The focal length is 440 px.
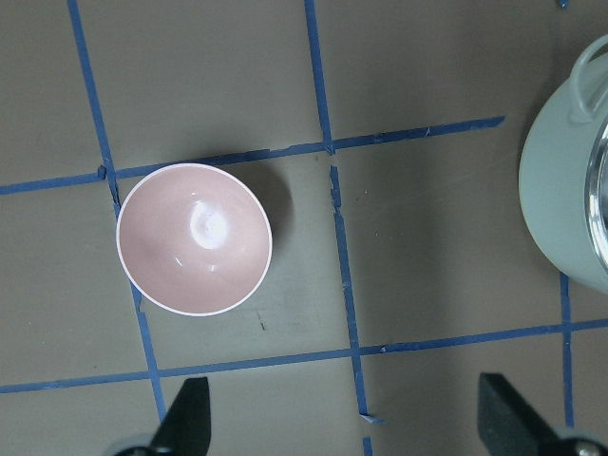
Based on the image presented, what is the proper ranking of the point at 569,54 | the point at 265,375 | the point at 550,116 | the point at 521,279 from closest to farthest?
the point at 550,116, the point at 569,54, the point at 521,279, the point at 265,375

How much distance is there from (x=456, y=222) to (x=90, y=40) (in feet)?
1.407

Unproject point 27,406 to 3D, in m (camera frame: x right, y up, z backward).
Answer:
(-0.344, -0.219, -0.534)

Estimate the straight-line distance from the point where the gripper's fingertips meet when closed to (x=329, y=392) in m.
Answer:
0.383

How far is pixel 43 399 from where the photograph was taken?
532 mm

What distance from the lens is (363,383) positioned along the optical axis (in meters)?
0.515

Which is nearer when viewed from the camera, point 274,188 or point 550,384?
point 274,188

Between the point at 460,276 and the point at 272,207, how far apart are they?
222 millimetres

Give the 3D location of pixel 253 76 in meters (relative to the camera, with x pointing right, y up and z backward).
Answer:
(-0.057, 0.156, -0.454)

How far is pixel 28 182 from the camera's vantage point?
48.1cm

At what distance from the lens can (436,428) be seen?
20.58 inches

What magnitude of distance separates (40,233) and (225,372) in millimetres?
263

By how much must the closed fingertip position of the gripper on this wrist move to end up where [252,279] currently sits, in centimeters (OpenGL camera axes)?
(-6.8, 0.6, -28.0)

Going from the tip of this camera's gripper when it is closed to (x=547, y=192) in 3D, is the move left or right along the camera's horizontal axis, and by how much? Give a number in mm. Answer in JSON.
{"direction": "right", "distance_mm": 203}

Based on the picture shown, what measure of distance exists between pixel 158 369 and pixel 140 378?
2.6cm

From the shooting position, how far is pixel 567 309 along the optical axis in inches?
19.29

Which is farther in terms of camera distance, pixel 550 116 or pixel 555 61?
pixel 555 61

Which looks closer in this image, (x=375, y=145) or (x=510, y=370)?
(x=375, y=145)

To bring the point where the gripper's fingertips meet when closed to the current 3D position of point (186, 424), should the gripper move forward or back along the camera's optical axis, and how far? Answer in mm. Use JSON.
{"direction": "back", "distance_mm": 41}

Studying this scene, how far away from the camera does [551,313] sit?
19.34 inches

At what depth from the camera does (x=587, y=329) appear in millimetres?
494

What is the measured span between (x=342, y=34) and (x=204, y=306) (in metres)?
0.307

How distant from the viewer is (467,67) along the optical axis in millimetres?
446

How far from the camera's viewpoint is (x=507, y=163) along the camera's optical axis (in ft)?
1.517

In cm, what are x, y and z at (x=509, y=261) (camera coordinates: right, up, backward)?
(22.1, -3.8, -48.2)

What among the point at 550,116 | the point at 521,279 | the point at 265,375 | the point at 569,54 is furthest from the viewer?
the point at 265,375

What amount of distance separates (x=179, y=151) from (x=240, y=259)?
0.438ft
